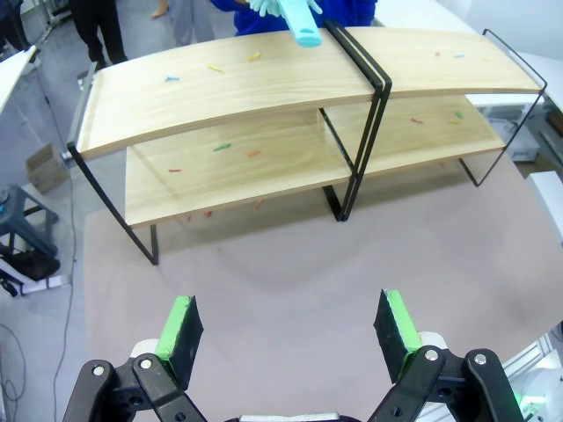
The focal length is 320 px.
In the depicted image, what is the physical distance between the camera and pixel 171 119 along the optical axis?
363mm

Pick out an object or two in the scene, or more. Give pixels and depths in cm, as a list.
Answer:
- shelves [264, 83]: 39.4 cm

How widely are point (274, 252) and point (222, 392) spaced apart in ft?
0.964

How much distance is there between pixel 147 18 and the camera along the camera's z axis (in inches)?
110.11

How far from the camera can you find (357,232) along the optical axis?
67.2 centimetres

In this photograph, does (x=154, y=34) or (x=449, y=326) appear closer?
(x=449, y=326)

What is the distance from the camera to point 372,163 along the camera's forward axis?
56.0 cm

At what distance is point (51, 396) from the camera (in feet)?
3.655

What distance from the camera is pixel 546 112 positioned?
2.119m

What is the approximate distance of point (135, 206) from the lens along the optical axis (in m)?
0.510

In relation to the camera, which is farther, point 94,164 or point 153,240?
point 94,164

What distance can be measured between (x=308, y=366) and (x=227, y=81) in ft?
1.604

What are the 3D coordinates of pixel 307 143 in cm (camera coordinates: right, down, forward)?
(4.8, -13.4, 58.3)

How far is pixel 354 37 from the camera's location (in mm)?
461

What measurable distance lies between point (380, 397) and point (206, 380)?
1.052 ft

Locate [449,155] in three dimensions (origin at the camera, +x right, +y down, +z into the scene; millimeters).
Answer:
(340, -123, 578)

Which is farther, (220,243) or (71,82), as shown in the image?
(71,82)

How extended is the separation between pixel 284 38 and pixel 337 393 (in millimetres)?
614
